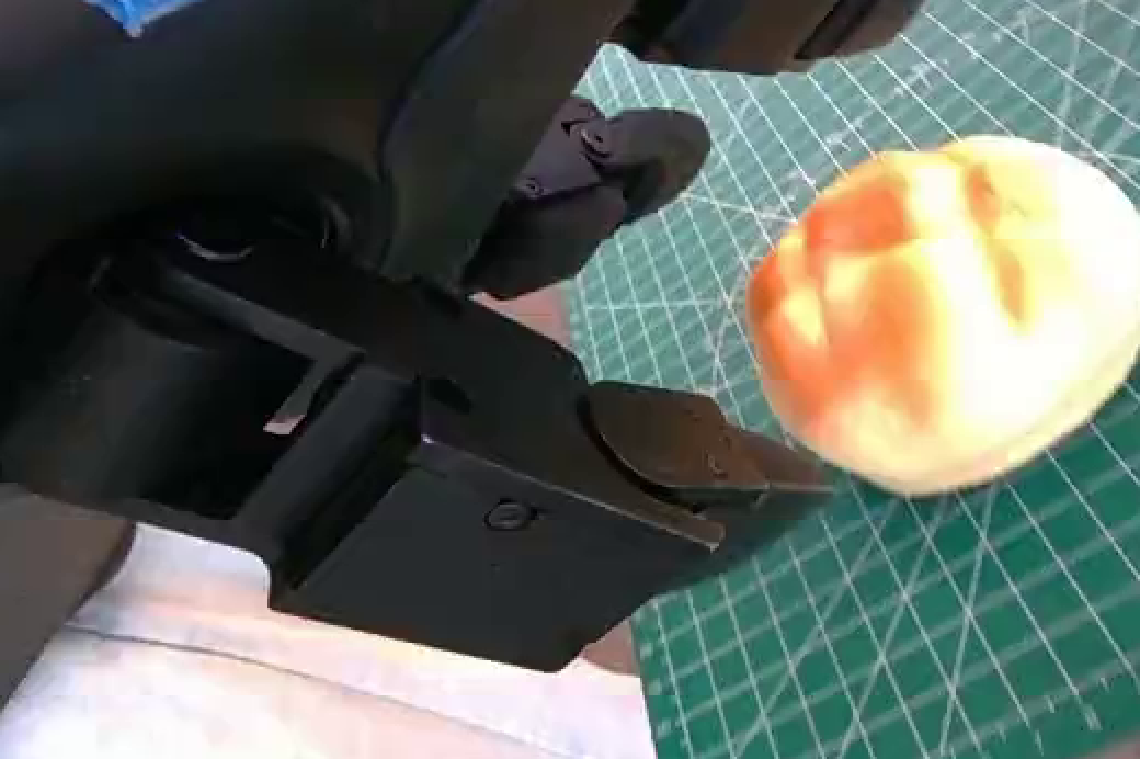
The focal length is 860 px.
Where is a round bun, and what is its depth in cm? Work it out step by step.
Location: (952, 308)
Edge pixels: (832, 187), (1073, 427)
Span in pixels = √((1073 − 832)² + (427 − 187)²) = 340 px
True span ≈ 6.5 cm
Distance = focal length × true span ÷ span in pixels = 860 × 6.5 ÷ 340 = 16.4 cm
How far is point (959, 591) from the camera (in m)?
0.17
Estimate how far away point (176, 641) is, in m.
0.30
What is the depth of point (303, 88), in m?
0.06
